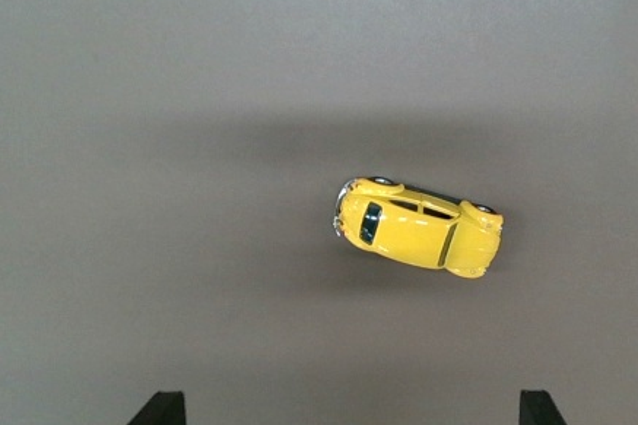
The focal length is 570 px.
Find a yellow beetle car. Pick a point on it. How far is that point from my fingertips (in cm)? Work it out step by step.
Where the fingertips would meet: pixel (354, 402), depth ~ 16.4 cm
Yellow beetle car: pixel (419, 227), depth ~ 34.4 cm
Forward = object depth - fingertip depth = 34.4 - 16.4 = 18.0 cm
Right of the fingertips ~ 2.8 cm
Down from the fingertips ~ -3.9 cm
Total distance = sqrt(forward**2 + right**2 + down**2) = sqrt(18.0**2 + 2.8**2 + (-3.9)**2) = 18.6 cm
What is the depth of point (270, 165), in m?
0.37
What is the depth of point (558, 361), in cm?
41.0
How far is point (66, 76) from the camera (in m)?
0.35
